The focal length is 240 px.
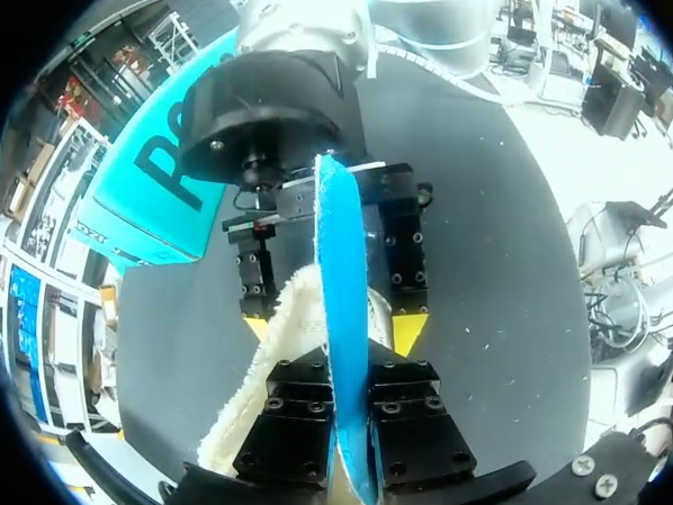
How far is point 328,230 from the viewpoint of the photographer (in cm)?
6.7

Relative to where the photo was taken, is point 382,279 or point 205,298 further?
point 205,298

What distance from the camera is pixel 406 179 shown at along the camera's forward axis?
112 millimetres

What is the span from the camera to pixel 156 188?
182 mm

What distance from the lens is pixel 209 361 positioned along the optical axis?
19.3cm

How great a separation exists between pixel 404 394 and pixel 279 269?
158 millimetres

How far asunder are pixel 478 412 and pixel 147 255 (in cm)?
37.7

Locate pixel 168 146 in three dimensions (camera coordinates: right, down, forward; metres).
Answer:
(-0.180, -0.111, 0.188)

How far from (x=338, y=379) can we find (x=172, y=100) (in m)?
0.301

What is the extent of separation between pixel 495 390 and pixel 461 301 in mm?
72

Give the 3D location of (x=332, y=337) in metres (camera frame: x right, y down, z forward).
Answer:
(-0.001, 0.026, 0.070)

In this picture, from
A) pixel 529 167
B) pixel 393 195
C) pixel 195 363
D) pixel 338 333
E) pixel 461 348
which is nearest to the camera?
pixel 338 333

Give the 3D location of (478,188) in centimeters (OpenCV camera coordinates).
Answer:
(11.9, -5.4, 17.0)

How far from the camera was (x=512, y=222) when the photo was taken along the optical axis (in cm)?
15.1

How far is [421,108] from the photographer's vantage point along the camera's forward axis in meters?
0.222

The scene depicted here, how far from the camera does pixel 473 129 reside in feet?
0.630

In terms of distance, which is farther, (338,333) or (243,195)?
(243,195)

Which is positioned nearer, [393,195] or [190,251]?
[393,195]

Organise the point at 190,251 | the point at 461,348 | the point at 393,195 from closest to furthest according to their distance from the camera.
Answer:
the point at 393,195
the point at 461,348
the point at 190,251

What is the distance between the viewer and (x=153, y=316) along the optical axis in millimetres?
241

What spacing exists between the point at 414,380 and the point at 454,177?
17.2 cm

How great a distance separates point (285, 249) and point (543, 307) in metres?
0.219

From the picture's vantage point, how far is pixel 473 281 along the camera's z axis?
0.148 meters
